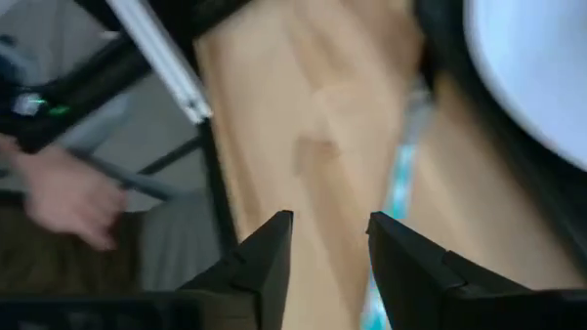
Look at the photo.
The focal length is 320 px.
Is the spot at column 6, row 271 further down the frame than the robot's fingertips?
yes
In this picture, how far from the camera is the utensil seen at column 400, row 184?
around 20.8 centimetres
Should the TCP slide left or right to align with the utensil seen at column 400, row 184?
right
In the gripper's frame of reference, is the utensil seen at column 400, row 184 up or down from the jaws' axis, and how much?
2.3 centimetres down
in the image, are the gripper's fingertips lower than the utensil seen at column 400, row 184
yes
